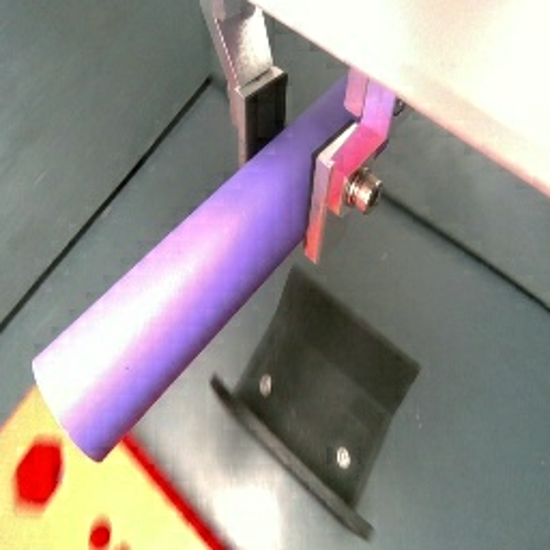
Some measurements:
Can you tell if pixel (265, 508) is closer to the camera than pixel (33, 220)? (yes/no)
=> Yes
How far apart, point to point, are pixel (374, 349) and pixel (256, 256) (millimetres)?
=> About 173 mm
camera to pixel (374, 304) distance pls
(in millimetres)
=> About 318 mm
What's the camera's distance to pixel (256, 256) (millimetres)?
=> About 133 mm
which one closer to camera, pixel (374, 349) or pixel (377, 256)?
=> Pixel (374, 349)
